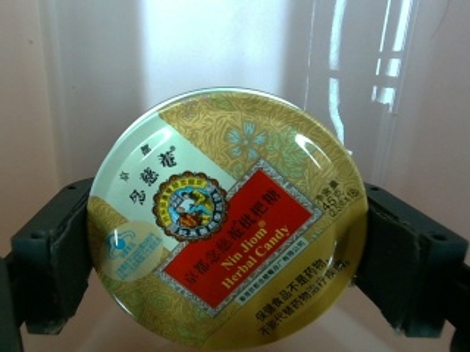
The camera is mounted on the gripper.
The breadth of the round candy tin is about 2.5 inches.
